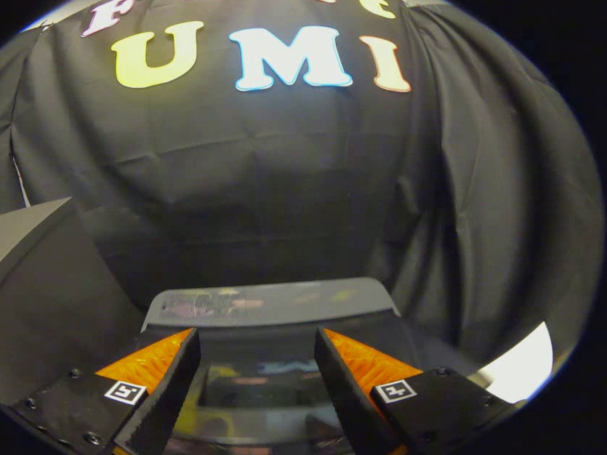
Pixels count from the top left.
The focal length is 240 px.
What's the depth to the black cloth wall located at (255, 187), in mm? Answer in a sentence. From the lens, the black cloth wall located at (255, 187) is about 736 millimeters away.
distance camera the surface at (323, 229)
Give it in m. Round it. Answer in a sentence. Relative to the camera, the surface at (323, 229) sits at a depth of 0.87 meters.
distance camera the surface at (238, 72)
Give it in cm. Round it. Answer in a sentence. Along the camera's viewing axis, the surface at (238, 72) is 56 centimeters out.
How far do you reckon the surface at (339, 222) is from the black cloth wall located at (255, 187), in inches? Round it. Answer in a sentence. distance from the surface at (339, 222) to the black cloth wall located at (255, 187) is roughly 13 inches
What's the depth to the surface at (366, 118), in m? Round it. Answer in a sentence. The distance from the camera to the surface at (366, 118) is 0.71 meters.
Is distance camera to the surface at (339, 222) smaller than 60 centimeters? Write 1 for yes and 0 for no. 0
